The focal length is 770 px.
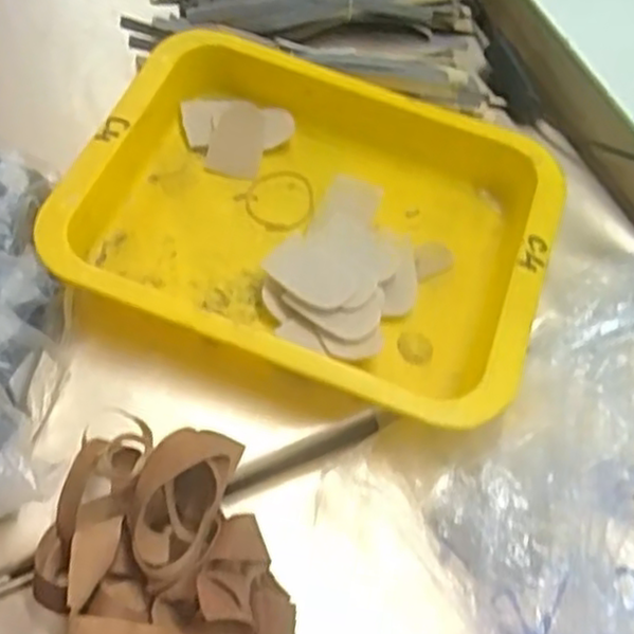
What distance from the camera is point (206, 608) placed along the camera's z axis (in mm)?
315

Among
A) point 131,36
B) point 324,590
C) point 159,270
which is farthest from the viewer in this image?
point 131,36

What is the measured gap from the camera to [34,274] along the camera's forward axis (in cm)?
38.9

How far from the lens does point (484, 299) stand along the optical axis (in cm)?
44.1

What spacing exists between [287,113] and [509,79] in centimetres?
15.0

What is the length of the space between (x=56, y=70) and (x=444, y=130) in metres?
0.261

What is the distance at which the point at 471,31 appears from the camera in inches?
21.59

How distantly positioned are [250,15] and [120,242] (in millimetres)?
182

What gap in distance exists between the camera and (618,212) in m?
0.497

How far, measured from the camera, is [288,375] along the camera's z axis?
412 mm

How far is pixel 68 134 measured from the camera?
488mm

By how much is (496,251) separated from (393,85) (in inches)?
4.77

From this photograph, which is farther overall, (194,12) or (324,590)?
(194,12)

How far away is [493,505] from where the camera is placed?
0.366 m

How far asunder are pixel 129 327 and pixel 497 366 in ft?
0.639

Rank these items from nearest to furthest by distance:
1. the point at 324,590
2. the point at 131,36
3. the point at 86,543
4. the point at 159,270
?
1. the point at 86,543
2. the point at 324,590
3. the point at 159,270
4. the point at 131,36

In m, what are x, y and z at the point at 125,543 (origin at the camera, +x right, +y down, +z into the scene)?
(-0.086, 0.101, 0.342)

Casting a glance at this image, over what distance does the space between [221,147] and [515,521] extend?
0.274m

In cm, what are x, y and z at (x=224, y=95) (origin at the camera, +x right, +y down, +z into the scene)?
(-6.0, -14.4, 49.3)

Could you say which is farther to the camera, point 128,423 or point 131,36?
point 131,36

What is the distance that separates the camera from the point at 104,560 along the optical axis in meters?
0.333

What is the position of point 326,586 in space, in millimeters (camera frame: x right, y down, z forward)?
(4, 128, 369)
